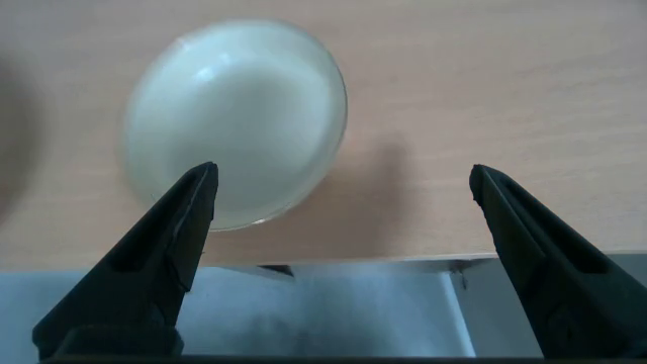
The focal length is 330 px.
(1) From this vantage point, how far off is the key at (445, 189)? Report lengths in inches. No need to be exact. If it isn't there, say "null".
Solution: null
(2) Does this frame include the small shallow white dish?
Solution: yes
